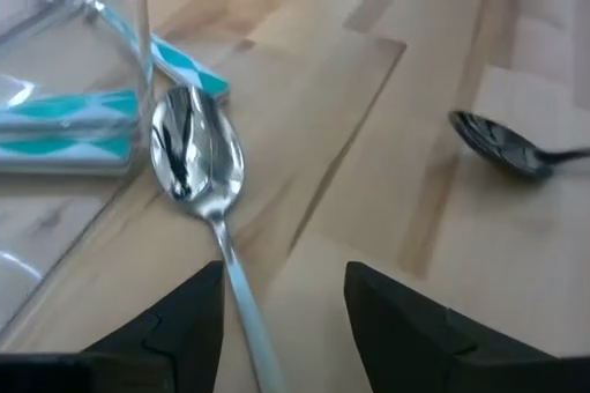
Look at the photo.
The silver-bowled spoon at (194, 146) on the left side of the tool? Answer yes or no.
yes

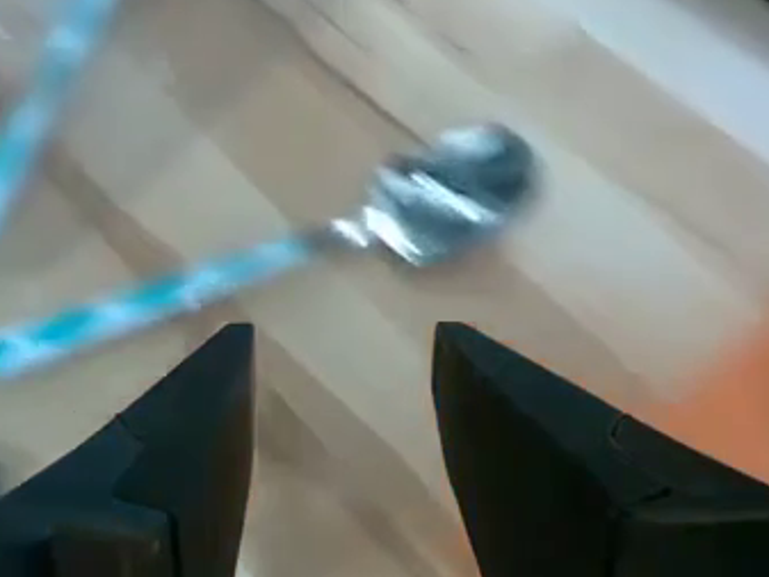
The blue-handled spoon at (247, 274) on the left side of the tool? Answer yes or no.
yes

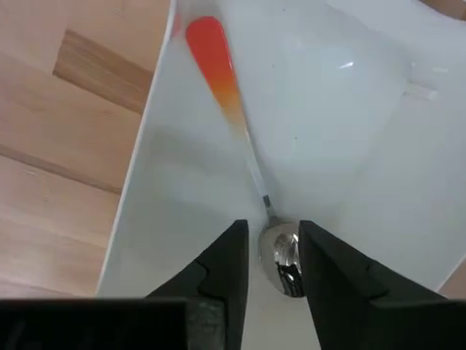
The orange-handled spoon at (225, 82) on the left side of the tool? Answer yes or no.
yes

